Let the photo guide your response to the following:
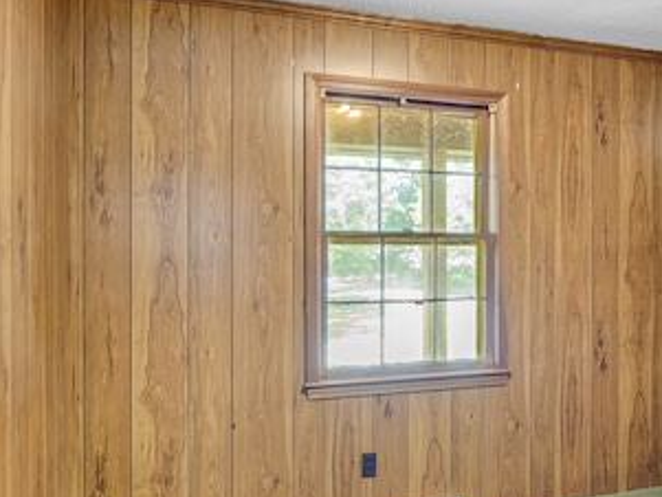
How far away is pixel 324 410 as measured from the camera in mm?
3254

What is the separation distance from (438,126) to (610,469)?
7.07ft

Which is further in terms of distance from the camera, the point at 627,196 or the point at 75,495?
the point at 627,196

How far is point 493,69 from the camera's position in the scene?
135 inches

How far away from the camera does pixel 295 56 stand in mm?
3248

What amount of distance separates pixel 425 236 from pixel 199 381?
1.27 m

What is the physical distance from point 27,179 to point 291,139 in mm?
1209

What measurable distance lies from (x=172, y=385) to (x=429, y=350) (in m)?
1.25

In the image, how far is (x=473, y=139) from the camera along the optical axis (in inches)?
139

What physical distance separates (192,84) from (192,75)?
0.13ft

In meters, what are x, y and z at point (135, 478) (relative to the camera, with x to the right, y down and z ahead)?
(-0.82, 1.00, 3.08)

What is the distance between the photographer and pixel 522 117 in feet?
11.3

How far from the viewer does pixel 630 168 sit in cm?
358

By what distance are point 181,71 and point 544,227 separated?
1.95 metres

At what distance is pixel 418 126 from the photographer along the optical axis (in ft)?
11.3

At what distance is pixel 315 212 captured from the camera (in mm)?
3242

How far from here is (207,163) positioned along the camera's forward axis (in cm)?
316

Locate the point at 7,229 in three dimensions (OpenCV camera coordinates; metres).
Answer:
(-0.90, -0.05, 2.12)

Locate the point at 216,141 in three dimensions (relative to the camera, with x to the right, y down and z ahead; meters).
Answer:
(-0.49, -0.48, 3.17)
